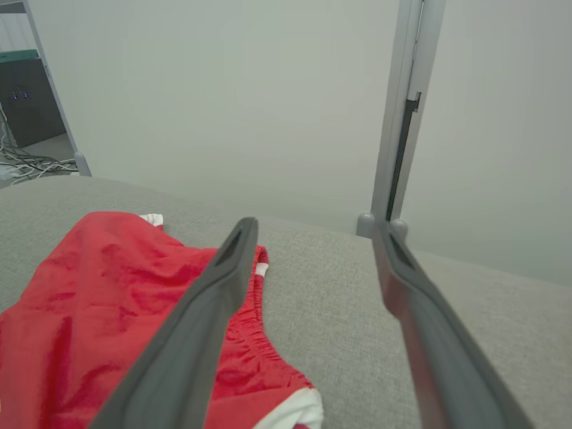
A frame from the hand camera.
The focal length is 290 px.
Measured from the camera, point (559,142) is 41.7 centimetres away.
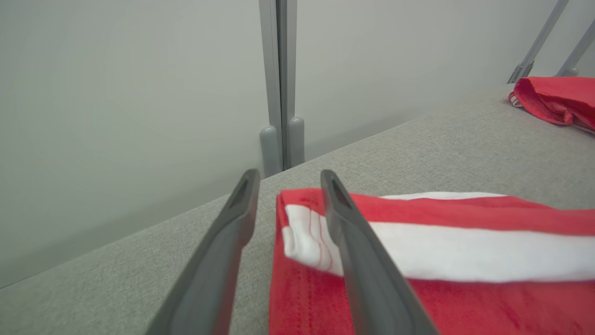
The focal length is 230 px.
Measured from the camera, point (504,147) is 23.9 centimetres away.
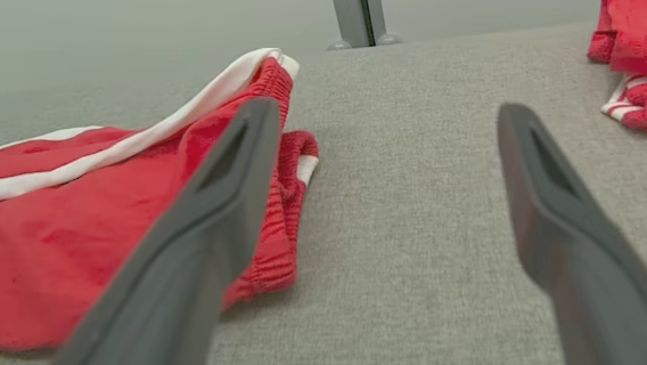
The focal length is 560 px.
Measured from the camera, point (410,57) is 42.0 centimetres away.
